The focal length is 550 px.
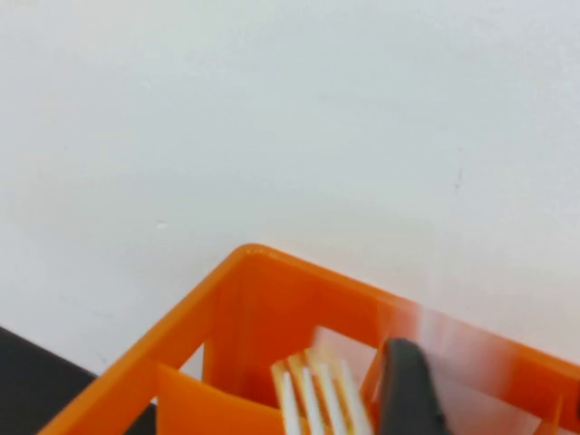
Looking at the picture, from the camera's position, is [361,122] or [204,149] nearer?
[361,122]

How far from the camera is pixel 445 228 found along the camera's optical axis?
0.637ft

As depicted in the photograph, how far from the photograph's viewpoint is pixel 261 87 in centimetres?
20.3

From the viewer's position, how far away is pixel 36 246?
0.977 feet

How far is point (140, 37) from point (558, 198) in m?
0.162

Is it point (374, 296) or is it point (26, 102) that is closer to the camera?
point (374, 296)

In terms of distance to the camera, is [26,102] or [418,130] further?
[26,102]

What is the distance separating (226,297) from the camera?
0.212 metres

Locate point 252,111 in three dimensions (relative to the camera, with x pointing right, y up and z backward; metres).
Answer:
(-0.014, 0.045, -0.208)

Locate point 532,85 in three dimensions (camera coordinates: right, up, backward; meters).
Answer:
(0.072, 0.043, -0.164)

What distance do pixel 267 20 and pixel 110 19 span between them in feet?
0.226

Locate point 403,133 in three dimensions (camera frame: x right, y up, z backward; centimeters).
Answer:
(3.9, 3.3, -18.8)

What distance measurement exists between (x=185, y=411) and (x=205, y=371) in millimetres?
37

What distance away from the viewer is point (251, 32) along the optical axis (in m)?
0.195

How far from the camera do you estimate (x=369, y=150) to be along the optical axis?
0.195 m

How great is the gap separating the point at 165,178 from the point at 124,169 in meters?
0.022

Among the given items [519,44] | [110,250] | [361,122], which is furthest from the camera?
[110,250]

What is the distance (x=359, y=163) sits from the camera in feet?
0.650

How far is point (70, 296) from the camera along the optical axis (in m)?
0.306

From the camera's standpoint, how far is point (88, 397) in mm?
153

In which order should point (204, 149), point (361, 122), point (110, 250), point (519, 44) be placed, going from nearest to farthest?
point (519, 44)
point (361, 122)
point (204, 149)
point (110, 250)

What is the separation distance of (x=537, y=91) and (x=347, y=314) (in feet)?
0.338
